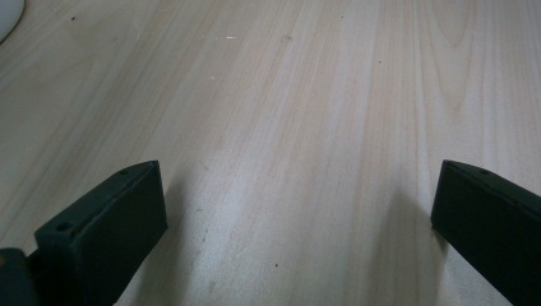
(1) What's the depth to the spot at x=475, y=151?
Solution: The range from the camera to the spot at x=475, y=151 is 10.9 cm.
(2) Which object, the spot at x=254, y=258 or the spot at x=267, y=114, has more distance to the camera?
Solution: Comparing the spot at x=254, y=258 with the spot at x=267, y=114, the object at greater depth is the spot at x=267, y=114.
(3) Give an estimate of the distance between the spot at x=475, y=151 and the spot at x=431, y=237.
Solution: As the crow flies, the spot at x=475, y=151 to the spot at x=431, y=237 is 4.3 cm.
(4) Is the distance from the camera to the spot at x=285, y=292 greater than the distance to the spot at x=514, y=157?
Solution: no
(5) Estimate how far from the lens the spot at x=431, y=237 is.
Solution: The spot at x=431, y=237 lies at roughly 9.4 cm from the camera.
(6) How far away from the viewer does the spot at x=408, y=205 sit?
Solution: Along the camera's viewing axis, the spot at x=408, y=205 is 9.9 cm out.
